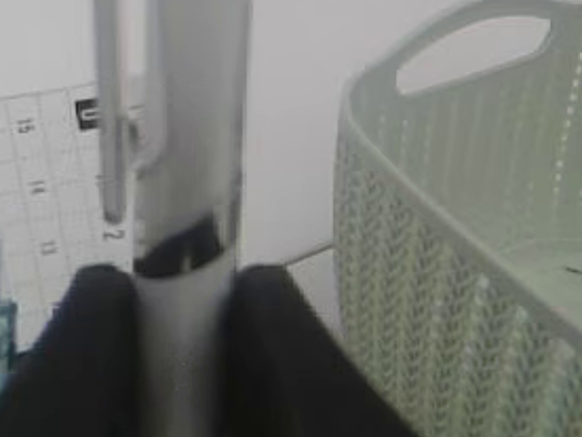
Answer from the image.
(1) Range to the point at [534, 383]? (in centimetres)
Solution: 23.2 centimetres.
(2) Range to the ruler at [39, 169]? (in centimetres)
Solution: 15.8 centimetres.
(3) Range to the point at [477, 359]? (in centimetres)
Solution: 24.6 centimetres.
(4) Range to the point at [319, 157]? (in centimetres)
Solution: 41.7 centimetres.
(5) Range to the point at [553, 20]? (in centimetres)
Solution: 33.7 centimetres.
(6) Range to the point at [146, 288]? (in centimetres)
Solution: 10.6 centimetres.
